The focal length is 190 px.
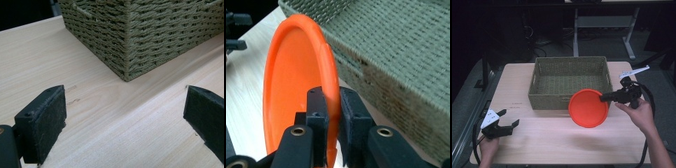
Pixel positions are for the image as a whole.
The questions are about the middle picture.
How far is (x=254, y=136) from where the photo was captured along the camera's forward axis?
0.34 m

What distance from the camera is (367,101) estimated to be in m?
0.31

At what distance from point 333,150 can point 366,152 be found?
0.90 inches

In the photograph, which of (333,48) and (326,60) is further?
(333,48)

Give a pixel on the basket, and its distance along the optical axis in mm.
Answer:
[425,49], 333 mm

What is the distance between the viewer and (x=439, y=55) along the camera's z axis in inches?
12.63

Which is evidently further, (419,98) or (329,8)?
(329,8)

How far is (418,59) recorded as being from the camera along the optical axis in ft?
1.07

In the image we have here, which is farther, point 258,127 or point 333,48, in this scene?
point 258,127

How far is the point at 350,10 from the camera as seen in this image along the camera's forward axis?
44.6 cm

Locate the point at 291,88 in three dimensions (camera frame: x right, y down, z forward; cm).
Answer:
(-5.1, 0.6, 20.1)

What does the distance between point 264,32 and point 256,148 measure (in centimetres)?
34.3

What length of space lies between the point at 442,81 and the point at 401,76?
56mm

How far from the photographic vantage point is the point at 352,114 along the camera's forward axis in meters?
0.08

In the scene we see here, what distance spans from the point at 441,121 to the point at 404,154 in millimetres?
130

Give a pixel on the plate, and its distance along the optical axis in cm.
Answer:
(296, 84), 19.4 cm

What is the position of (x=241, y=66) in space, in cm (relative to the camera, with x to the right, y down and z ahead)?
(-26.5, -4.7, 47.4)

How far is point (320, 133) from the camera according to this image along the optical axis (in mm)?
74

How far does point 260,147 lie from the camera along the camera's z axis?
32.4cm
